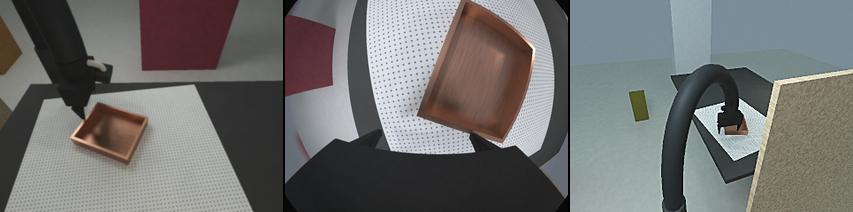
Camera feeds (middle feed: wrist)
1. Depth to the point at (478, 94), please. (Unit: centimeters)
13.4 cm
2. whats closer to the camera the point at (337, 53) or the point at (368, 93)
The point at (368, 93)
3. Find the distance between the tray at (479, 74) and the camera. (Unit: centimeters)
12.7 cm
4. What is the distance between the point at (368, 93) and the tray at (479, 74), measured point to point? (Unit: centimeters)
16.7 cm
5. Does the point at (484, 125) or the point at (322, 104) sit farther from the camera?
The point at (322, 104)
